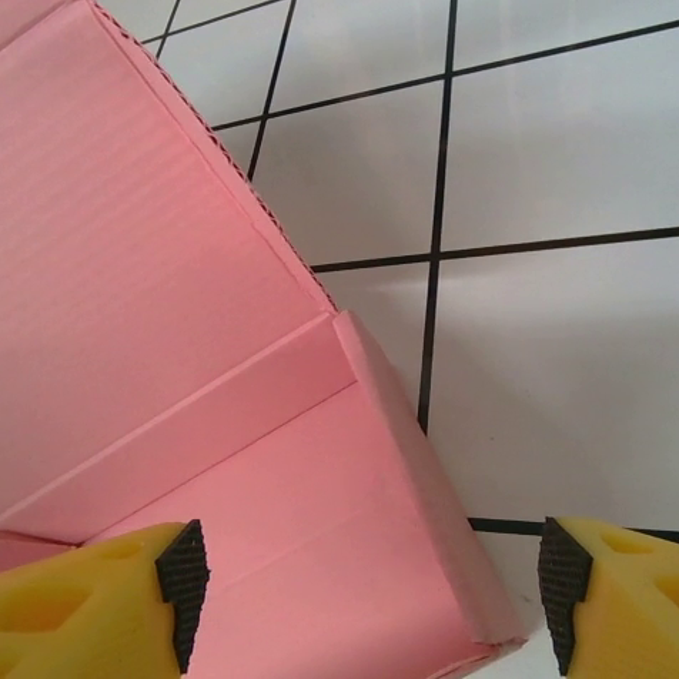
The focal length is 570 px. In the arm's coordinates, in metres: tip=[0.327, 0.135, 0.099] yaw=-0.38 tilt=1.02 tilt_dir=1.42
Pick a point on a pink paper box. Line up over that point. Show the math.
Pink paper box: at (129, 358)
Going straight down, the gripper lands at: (441, 580)
Offset right in the image ≈ -0.087 m
Offset up in the image ≈ 0.066 m
Image right, in the arm's axes = (cos(yaw), sin(yaw)) = (cos(-0.38), sin(-0.38)) = (0.929, -0.371)
Image up, in the arm's axes = (-sin(yaw), cos(yaw)) = (0.371, 0.929)
Move = offset right · image right + offset up · image up = -0.087 · (0.929, -0.371) + 0.066 · (0.371, 0.929) = (-0.056, 0.094) m
Goal = tip + move = (0.327, 0.135) + (-0.056, 0.094) = (0.271, 0.229) m
Distance to move = √((-0.056)² + 0.094²) = 0.109 m
Lined up already (within 0.02 m)? 0.109 ≥ 0.02, so no
